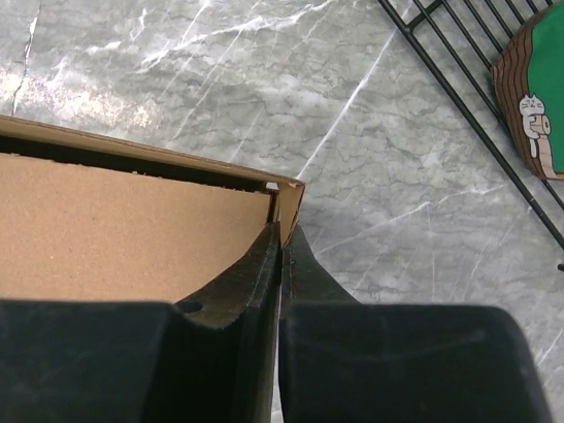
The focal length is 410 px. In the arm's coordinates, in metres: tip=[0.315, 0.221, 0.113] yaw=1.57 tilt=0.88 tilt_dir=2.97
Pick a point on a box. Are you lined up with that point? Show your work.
Box: pixel (104, 237)
Going straight down, the gripper lands at: (257, 212)
Offset right in the picture ≈ -0.061 m
Offset up in the picture ≈ 0.000 m
Picture right, in the arm's axes = (cos(yaw), sin(yaw)) = (cos(1.57), sin(1.57)) = (0.001, 1.000)
Picture up, in the arm's axes = (-sin(yaw), cos(yaw)) = (-1.000, 0.001)
Move = offset right × picture right + offset up × picture up = -0.061 × (0.001, 1.000) + 0.000 × (-1.000, 0.001) = (0.000, -0.061) m
Goal = tip + move = (0.315, 0.221) + (0.000, -0.061) = (0.315, 0.160) m
Length of the move = √(0.000² + (-0.061)²) = 0.061 m
Lined up (within 0.02 m)? 0.061 ≥ 0.02, so no
